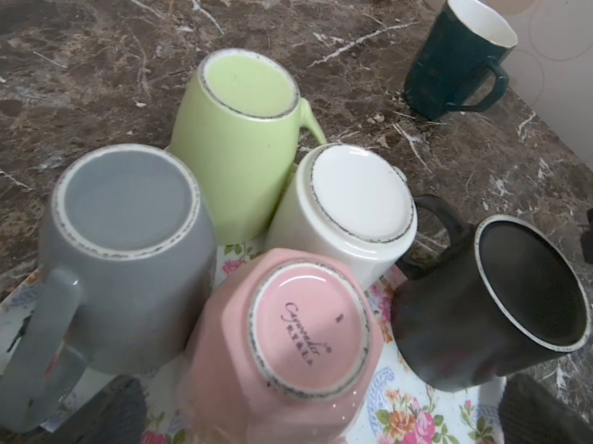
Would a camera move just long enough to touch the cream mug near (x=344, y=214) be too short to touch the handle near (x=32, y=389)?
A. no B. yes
A.
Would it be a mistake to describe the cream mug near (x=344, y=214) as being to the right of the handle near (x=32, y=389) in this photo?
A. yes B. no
B.
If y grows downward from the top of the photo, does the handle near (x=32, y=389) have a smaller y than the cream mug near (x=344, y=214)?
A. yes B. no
B.
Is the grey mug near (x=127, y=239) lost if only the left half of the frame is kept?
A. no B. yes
A.
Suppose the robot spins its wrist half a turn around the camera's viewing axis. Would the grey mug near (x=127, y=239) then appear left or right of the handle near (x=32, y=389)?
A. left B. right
A.
